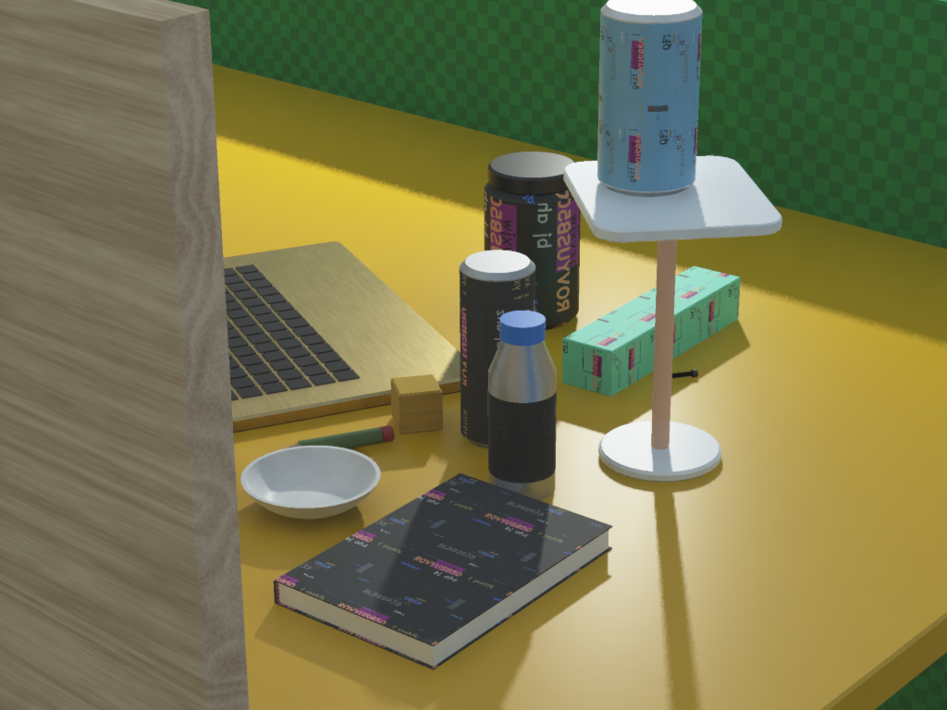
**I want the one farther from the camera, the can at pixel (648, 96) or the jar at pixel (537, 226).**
Farther: the jar

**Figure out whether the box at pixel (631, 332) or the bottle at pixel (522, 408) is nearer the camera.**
the bottle

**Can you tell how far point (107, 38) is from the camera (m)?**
That's 0.64 metres.

